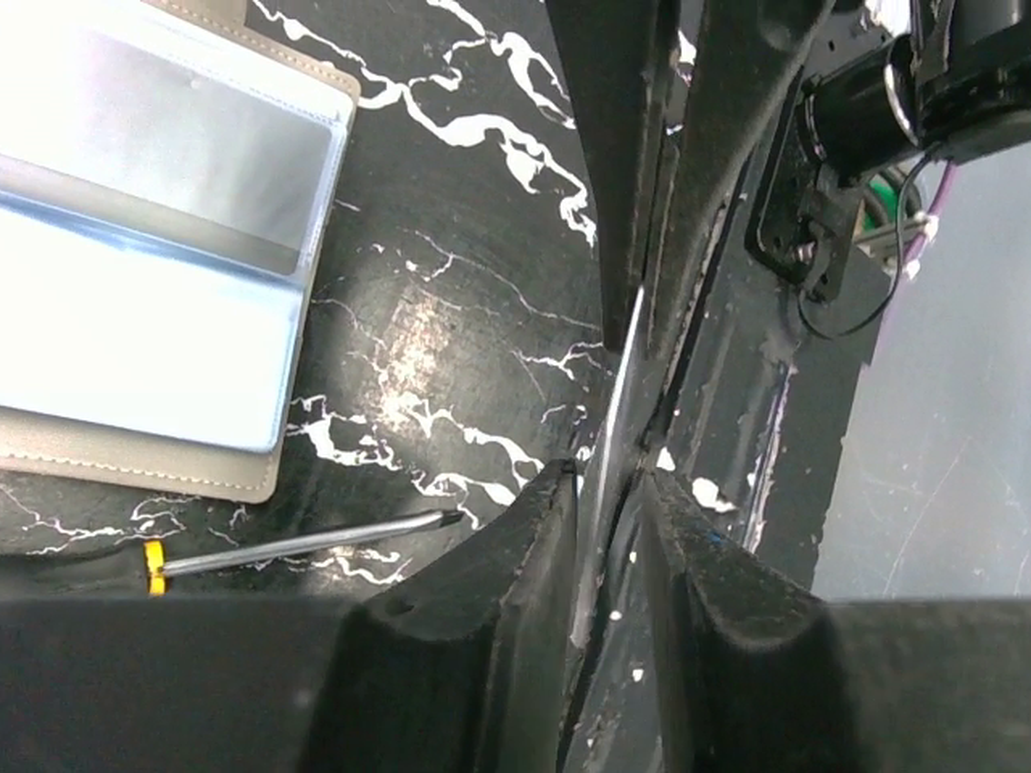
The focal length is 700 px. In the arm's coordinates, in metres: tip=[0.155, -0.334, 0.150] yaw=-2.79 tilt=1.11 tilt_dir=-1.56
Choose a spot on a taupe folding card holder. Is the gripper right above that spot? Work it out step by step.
Taupe folding card holder: at (144, 153)
Spot straight below the gripper: (405, 476)
Offset right in the image ≈ -0.090 m
Offset up in the image ≈ 0.096 m
Image right, in the arm's axes = (cos(yaw), sin(yaw)) = (cos(-2.79), sin(-2.79)) = (-0.939, -0.344)
Image up, in the arm's axes = (-sin(yaw), cos(yaw)) = (0.344, -0.939)
Move = offset right × image right + offset up × image up = -0.090 × (-0.939, -0.344) + 0.096 × (0.344, -0.939) = (0.118, -0.059) m
Target = tip + move = (0.155, -0.334) + (0.118, -0.059) = (0.273, -0.393) m
Distance to move = √(0.118² + (-0.059)²) = 0.132 m
Lined up (within 0.02 m)? 0.132 ≥ 0.02, so no
